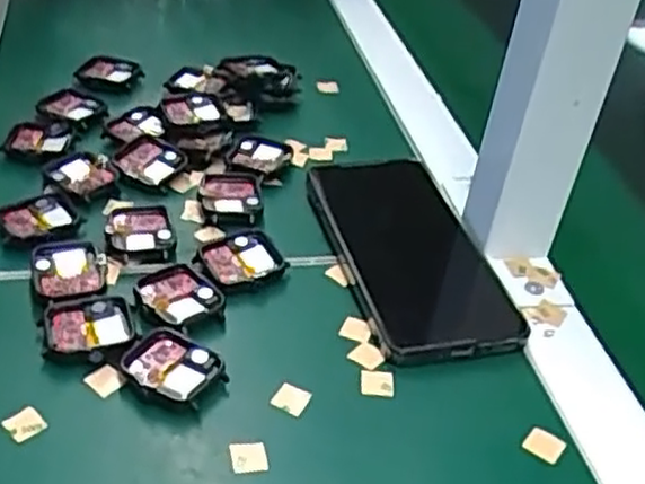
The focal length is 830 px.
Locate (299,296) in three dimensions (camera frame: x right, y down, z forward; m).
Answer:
(-0.013, 0.030, 0.459)

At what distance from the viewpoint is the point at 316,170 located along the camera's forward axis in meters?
0.552

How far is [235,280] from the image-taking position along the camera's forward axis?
1.492 ft

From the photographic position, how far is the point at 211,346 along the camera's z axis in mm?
408

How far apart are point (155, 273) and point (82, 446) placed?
112 millimetres

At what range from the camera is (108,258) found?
45.7 cm

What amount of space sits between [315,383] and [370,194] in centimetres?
17.5

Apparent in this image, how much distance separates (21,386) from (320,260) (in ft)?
0.595

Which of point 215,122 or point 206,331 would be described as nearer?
point 206,331

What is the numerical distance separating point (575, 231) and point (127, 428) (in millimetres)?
372

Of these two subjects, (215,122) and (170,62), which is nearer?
(215,122)

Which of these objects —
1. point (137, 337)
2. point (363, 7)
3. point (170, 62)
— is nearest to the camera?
point (137, 337)

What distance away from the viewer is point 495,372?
42.8 centimetres

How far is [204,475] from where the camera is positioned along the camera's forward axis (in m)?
0.357

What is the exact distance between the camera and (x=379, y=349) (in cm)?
42.7

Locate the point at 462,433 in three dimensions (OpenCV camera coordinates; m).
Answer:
(0.064, 0.089, 0.390)

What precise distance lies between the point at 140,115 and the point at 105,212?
10.6 cm

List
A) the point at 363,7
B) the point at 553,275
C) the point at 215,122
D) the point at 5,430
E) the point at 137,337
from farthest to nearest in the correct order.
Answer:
the point at 363,7
the point at 215,122
the point at 553,275
the point at 137,337
the point at 5,430

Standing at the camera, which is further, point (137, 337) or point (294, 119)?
point (294, 119)

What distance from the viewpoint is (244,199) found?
0.512m

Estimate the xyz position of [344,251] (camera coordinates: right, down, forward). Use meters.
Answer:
(0.012, 0.005, 0.481)

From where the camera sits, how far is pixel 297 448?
14.80 inches

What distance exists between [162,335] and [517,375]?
0.178 m
